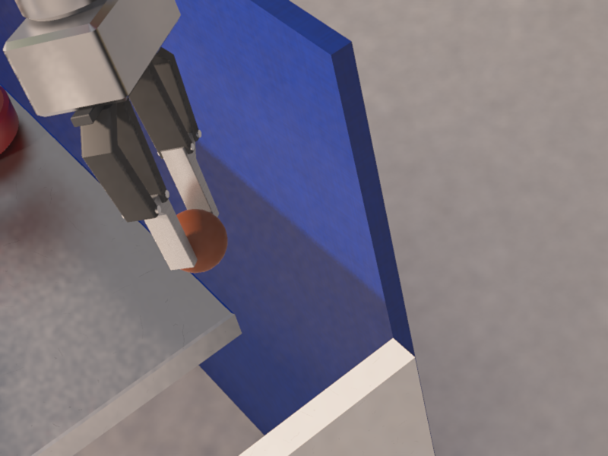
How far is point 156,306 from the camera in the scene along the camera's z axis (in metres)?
0.99

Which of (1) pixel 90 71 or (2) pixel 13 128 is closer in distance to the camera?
(1) pixel 90 71

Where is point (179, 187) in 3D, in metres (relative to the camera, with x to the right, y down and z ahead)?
(-0.077, -0.025, 0.734)

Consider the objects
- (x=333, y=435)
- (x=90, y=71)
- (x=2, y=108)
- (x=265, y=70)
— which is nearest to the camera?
(x=90, y=71)

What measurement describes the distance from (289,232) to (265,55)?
0.863ft

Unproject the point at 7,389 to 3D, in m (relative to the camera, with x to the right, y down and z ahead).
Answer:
(-0.240, 0.131, 0.956)

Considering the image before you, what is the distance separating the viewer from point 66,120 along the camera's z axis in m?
1.77

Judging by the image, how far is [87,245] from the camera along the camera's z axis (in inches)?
41.34

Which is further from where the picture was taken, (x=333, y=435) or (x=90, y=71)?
(x=333, y=435)

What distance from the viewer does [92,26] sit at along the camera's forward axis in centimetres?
59.7

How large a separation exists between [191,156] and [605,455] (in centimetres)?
124.2

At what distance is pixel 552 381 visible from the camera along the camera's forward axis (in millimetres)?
1885

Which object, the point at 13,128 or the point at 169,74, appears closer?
the point at 169,74

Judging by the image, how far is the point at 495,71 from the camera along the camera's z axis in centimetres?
240.5

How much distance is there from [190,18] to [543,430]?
40.57 inches

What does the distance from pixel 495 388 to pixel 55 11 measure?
4.612 ft

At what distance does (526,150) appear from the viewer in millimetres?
2240

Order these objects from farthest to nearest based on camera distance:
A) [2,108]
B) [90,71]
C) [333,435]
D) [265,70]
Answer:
[2,108]
[265,70]
[333,435]
[90,71]

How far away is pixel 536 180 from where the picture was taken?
218.3 centimetres

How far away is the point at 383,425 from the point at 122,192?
212 mm

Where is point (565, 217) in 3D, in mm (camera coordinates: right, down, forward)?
(467, -18, 2110)

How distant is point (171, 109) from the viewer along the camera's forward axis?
0.70 m

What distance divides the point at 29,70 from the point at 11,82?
1.39 metres
